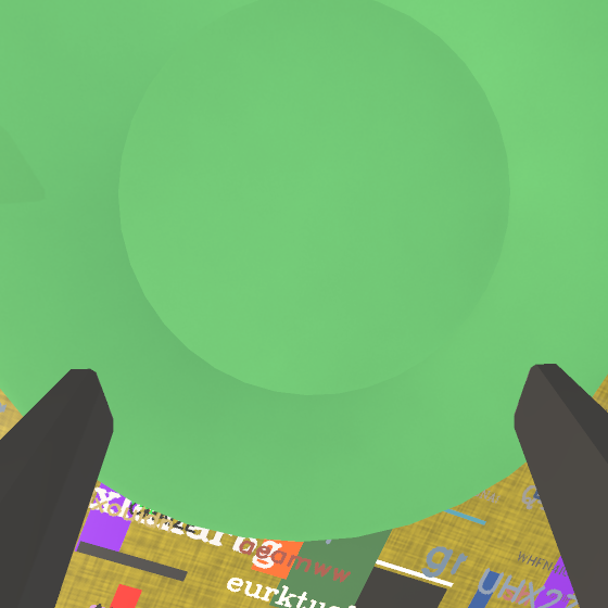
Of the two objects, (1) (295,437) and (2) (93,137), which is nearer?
(2) (93,137)

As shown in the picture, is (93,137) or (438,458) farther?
(438,458)

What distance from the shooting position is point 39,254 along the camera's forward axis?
5.26 inches

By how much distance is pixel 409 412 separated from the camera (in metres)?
0.158

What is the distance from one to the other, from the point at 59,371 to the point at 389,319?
101 millimetres

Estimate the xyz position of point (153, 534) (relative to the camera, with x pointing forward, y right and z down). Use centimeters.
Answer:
(16.7, -5.2, 8.0)

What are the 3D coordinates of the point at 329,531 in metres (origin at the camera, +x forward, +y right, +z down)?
(0.155, 0.008, 0.073)

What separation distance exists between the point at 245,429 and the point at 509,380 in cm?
8.7

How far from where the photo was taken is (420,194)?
0.149 metres

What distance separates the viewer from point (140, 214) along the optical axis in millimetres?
141

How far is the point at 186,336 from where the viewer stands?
15.0cm

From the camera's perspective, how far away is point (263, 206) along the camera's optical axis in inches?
5.69

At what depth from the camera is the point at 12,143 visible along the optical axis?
0.126 meters

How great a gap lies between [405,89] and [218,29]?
2.20 inches

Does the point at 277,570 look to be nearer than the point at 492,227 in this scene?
No

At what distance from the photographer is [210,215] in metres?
0.143
